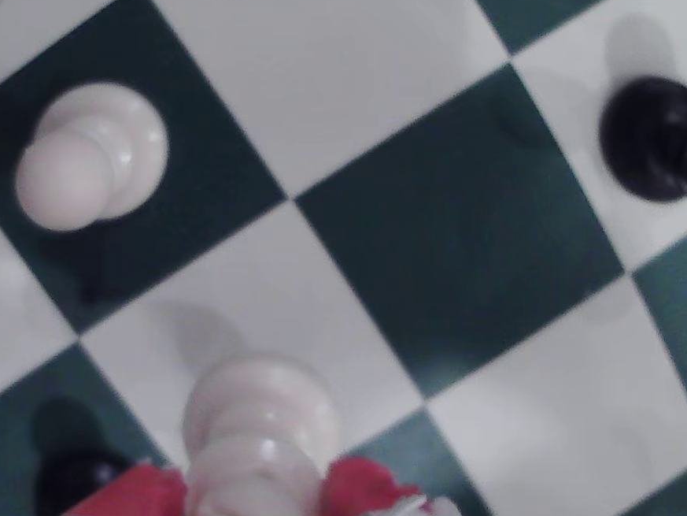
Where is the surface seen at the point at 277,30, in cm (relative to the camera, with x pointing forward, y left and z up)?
(13.1, 0.9, 3.2)

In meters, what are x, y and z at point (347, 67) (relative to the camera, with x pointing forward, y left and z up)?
(0.133, -0.001, 0.027)

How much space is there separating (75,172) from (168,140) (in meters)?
0.03

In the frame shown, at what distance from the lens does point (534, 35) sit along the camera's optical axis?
13.4 centimetres

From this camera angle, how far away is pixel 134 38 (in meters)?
0.13

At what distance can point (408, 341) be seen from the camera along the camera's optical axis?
144mm

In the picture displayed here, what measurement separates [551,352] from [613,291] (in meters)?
0.01

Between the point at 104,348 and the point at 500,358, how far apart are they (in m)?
0.06

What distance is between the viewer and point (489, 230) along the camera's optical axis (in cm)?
14.0

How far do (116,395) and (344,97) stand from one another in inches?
2.19

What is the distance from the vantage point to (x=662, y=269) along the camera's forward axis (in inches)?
5.66

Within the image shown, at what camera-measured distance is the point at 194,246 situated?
0.14 meters

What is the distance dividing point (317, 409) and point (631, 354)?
53mm

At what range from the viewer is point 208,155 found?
13.5 cm

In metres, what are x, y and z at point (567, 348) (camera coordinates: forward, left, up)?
(0.146, -0.035, -0.014)

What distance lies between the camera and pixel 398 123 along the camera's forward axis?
136 millimetres

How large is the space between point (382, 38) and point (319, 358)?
4.8cm

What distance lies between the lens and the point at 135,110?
12.9 cm
